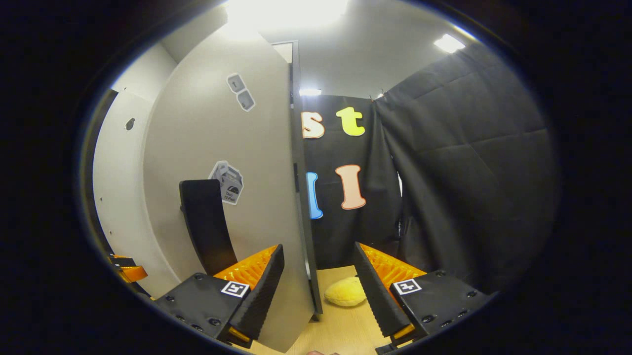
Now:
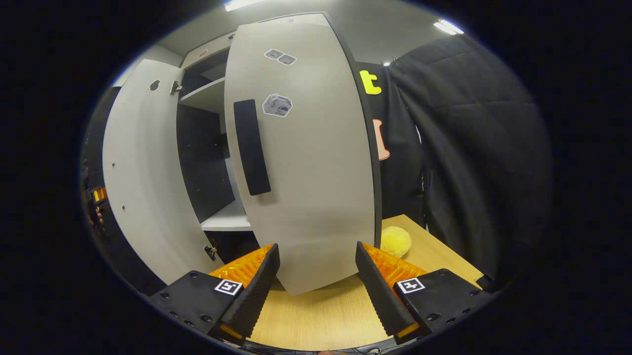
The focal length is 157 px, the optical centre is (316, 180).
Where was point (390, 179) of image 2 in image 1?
[366, 226]
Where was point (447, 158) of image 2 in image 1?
[426, 206]
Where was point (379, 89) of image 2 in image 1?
[362, 130]
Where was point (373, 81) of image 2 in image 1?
[357, 119]
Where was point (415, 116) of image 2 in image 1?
[397, 159]
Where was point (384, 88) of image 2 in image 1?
[369, 127]
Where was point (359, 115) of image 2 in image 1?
[291, 196]
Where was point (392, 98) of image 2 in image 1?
[376, 140]
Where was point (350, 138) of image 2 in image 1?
[279, 221]
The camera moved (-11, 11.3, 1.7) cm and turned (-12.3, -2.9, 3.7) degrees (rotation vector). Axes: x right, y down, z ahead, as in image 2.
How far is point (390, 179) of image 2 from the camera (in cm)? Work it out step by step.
Match in image 1: (366, 226)
Lens distortion: too large to triangulate
Depth by eye ≈ 92.0 cm
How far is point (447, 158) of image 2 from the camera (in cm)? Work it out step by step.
Match in image 1: (426, 206)
Lens distortion: too large to triangulate
Depth by eye ≈ 64.0 cm
